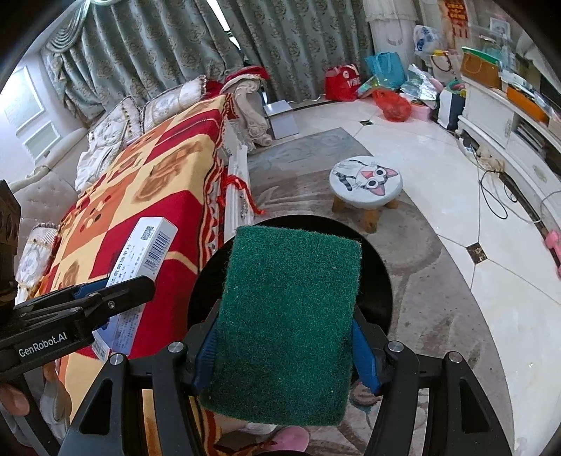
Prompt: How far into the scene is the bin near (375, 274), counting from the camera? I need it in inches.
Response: 7.4 inches

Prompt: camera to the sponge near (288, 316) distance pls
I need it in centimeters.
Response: 9.5 centimeters

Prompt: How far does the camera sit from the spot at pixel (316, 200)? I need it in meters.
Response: 0.914 meters

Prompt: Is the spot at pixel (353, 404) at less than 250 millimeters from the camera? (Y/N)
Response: N

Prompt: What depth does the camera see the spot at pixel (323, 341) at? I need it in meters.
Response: 0.091 meters

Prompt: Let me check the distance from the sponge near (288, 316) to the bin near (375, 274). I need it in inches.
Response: 5.0 inches

